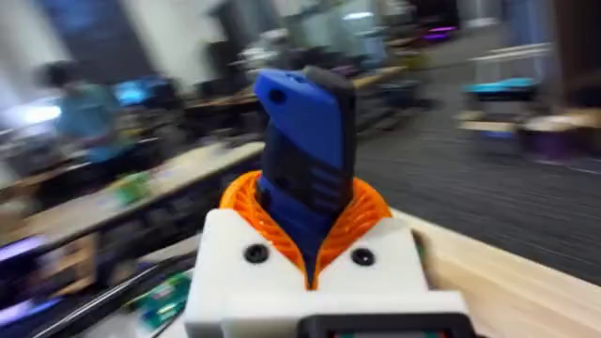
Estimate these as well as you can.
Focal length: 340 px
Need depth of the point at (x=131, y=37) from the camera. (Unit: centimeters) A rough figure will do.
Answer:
~484 centimeters
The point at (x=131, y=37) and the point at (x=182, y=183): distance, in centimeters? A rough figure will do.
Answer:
~372 centimeters
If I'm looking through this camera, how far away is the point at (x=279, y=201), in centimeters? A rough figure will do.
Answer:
~17 centimeters
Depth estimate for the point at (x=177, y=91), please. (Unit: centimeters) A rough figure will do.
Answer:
~515 centimeters
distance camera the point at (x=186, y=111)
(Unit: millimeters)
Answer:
~5176 millimeters
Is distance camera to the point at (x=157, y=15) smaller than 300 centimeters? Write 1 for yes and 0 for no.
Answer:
0
